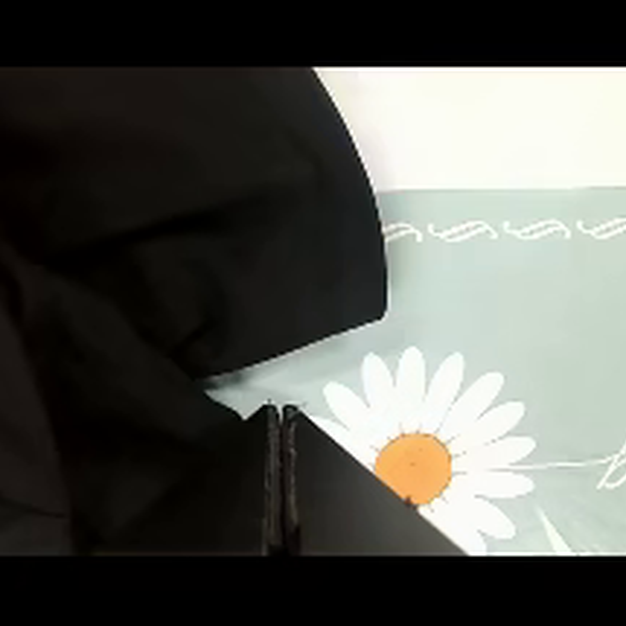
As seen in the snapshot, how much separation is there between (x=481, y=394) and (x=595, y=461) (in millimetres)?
68

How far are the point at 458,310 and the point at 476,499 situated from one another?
0.094m

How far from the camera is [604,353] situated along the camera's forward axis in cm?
33.7

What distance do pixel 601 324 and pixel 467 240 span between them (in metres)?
0.077

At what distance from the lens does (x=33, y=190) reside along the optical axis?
0.299m

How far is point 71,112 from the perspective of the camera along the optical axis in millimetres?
292

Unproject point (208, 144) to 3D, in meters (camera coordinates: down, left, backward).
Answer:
(-0.072, 0.045, -0.297)

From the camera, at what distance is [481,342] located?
32.9 cm

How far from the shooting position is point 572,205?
0.324 meters

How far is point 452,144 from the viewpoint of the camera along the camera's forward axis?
0.313 metres

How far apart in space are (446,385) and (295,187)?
0.117 metres

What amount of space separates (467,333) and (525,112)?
0.102 metres

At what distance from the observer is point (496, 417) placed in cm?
33.6

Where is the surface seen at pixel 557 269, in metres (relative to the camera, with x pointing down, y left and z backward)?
(-0.020, -0.113, -0.328)

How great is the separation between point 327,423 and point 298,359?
3.4 cm

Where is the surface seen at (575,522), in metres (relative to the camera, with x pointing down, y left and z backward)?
(0.104, -0.129, -0.348)

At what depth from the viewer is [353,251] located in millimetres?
307

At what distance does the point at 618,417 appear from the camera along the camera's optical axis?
0.343 metres
